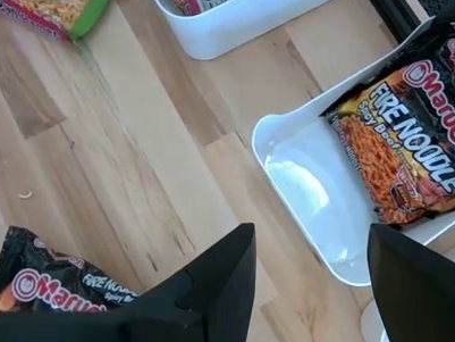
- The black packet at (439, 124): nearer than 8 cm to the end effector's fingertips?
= No.
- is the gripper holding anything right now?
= no, it looks empty
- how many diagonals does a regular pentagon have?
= a pentagon has five diagonals.
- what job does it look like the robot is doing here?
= it looks like it's sorting noodle packets into white bins.
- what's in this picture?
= a black gripper is over a light wooden surface with noodle packets lying around and white bins, one of which has a black fire noodle packet in it.
